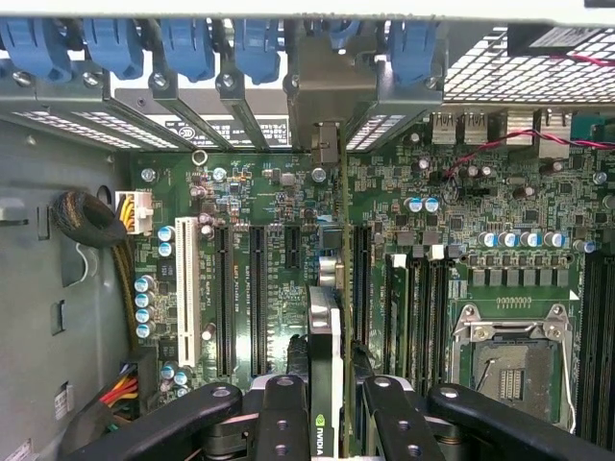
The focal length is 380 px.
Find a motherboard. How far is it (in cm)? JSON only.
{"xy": [258, 191], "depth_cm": 22.4}
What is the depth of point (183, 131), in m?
0.169
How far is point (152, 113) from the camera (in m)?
0.139
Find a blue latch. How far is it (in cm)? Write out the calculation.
Location: (182, 44)
Edges: (165, 53), (210, 44)
Apparent size = sqrt((210 - 165)^2 + (53 - 44)^2) = 46 px
Real size: about 1.2 cm
Depth = focal length * real size / apparent size = 380 * 1.2 / 46 = 9.9 cm
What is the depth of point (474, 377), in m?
0.233
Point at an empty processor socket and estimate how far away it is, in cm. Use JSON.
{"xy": [509, 355], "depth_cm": 23.2}
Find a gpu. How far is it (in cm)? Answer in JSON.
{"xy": [326, 335], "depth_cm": 13.3}
